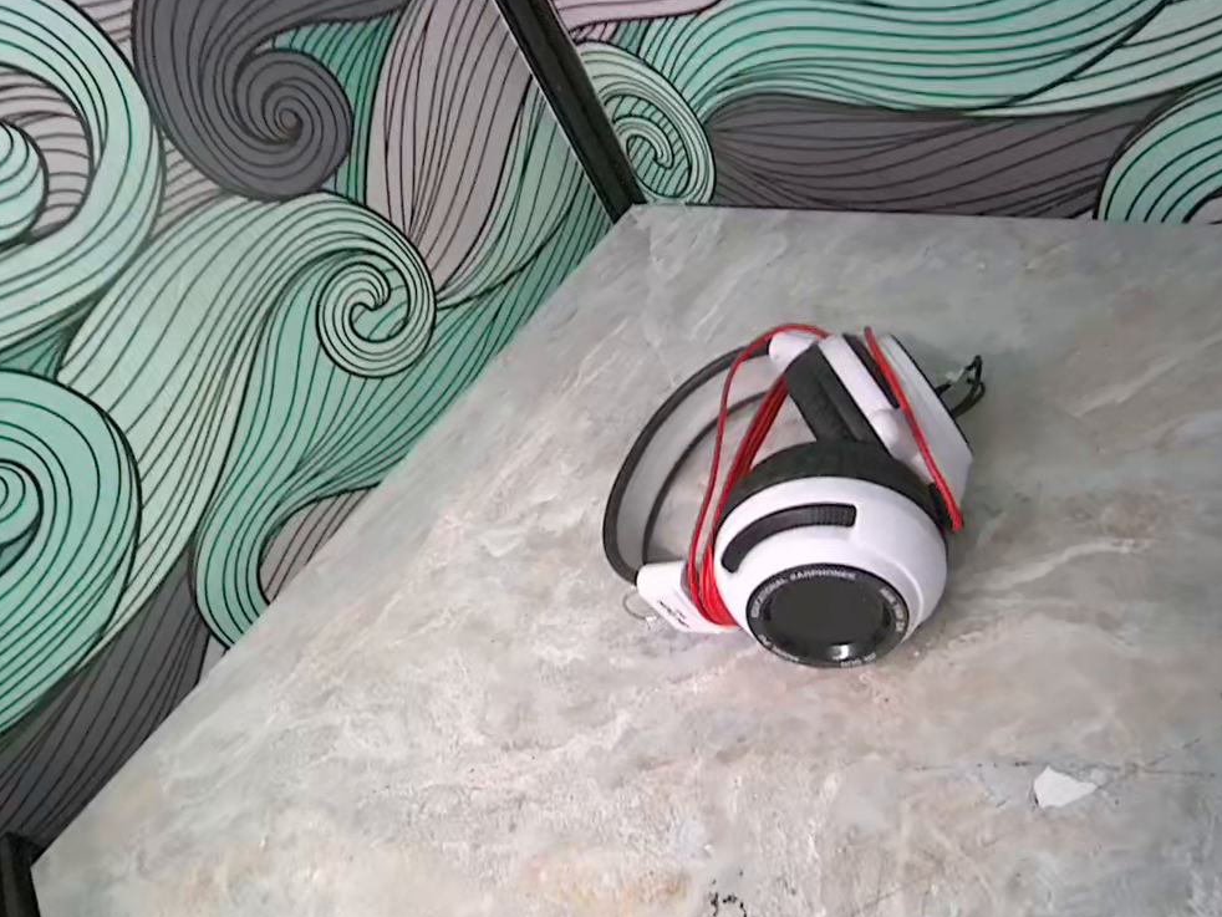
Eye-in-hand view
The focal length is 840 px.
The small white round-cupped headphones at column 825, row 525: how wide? Approx. 134 millimeters
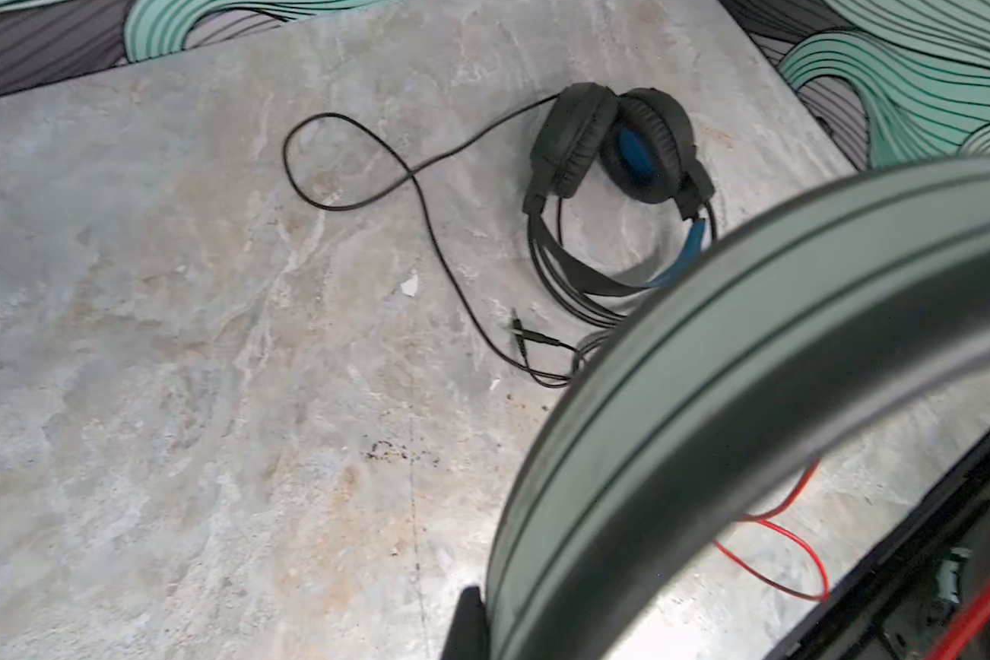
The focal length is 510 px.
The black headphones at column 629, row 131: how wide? Approx. 174 millimeters
